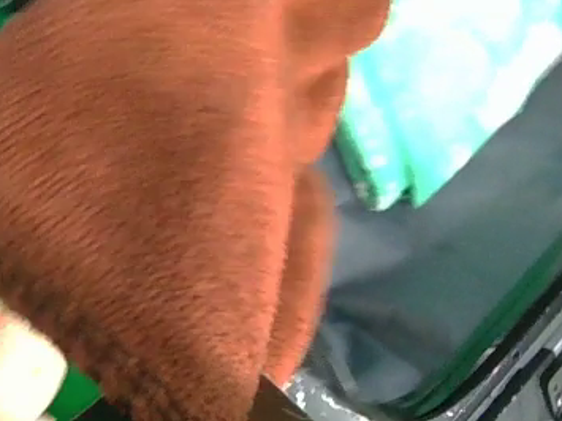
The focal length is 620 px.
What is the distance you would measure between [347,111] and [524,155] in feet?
0.512

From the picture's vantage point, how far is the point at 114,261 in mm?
97

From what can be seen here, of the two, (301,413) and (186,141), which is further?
(186,141)

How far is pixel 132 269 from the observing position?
0.319 feet

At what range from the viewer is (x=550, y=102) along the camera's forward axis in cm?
46.3

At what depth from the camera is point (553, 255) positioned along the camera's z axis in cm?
38.3

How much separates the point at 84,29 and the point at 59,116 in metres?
0.020

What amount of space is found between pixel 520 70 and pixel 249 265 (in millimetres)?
373

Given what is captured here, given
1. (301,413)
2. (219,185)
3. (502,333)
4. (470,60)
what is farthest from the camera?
(470,60)

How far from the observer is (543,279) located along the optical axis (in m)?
0.372

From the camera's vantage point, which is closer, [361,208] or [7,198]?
[7,198]

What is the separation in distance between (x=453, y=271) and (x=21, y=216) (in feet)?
1.084

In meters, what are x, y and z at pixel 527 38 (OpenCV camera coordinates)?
(0.155, -0.108, 0.417)

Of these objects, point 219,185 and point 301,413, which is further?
point 219,185

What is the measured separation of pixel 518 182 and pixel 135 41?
36.0 centimetres

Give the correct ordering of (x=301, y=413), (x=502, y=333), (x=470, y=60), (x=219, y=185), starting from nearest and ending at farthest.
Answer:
1. (x=301, y=413)
2. (x=219, y=185)
3. (x=502, y=333)
4. (x=470, y=60)

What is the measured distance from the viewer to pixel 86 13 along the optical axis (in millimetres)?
118

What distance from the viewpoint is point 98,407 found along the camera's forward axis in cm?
8.4

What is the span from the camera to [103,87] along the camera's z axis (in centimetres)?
11.3

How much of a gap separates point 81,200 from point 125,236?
0.010 metres

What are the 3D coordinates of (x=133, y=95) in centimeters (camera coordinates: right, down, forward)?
(-2.7, -2.1, 11.4)

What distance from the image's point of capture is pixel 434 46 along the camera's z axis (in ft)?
1.192

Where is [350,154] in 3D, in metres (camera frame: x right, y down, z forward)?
(0.040, -0.033, 0.379)
